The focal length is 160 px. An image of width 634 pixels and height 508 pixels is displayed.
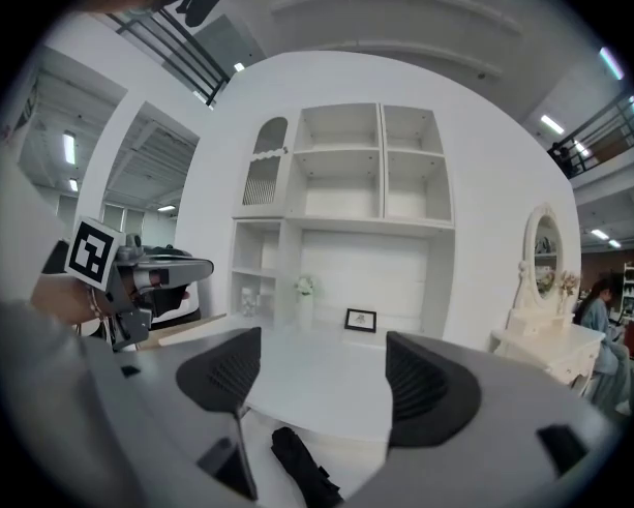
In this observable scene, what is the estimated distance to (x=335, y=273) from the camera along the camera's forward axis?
0.820m

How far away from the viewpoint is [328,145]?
856 millimetres

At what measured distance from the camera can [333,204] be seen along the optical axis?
32.88 inches

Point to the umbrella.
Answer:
(304, 471)

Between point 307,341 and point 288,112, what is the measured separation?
44.69 inches

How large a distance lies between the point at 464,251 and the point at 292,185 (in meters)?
0.951

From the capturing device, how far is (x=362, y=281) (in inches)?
30.71

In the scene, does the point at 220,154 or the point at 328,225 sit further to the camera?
the point at 220,154

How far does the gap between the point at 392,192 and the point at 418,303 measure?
600 millimetres

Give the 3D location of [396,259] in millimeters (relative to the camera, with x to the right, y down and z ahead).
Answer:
(406, 26, 741)

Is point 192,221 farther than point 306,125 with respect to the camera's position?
Yes

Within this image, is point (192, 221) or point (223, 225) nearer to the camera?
point (223, 225)

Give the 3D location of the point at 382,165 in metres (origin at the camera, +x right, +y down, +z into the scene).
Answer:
(0.260, -0.358, 0.547)

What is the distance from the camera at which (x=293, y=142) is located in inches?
25.16

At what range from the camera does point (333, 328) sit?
727 millimetres

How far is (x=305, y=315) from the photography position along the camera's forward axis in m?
0.665

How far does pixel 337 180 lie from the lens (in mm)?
834

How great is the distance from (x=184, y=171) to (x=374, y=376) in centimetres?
393.0
